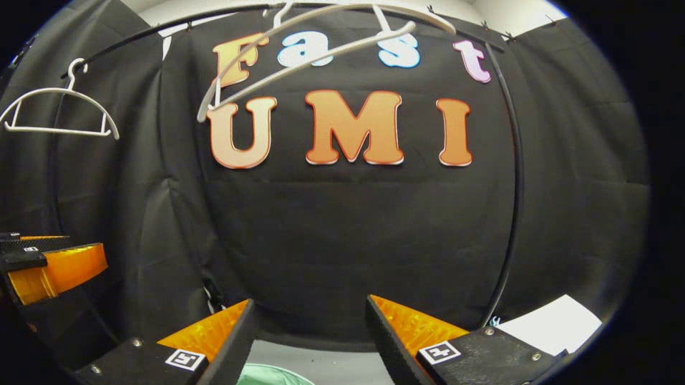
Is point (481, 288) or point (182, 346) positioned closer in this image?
point (182, 346)

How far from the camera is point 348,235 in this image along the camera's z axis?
0.923 metres

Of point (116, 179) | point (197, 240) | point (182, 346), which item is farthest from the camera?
point (197, 240)

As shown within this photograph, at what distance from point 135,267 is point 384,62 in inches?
57.61

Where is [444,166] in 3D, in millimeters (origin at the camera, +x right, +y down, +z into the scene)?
(433, -122, 890)

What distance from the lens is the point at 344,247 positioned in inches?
36.65

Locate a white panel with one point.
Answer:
(551, 333)

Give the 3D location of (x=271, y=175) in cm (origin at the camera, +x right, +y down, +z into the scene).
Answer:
(-28.7, -7.9, 90.1)

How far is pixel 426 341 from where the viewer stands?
8.3 centimetres

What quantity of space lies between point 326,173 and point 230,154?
1.398ft

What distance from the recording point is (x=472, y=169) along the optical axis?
0.894 m

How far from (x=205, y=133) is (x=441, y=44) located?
1.300 meters

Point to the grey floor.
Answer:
(351, 379)

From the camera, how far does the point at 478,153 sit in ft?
2.918

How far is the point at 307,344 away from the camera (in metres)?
1.000

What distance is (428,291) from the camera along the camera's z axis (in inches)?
37.66

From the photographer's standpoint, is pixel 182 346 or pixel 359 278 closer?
pixel 182 346

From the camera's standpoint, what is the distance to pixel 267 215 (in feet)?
3.012

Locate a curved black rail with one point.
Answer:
(519, 175)

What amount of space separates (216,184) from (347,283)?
2.547 ft
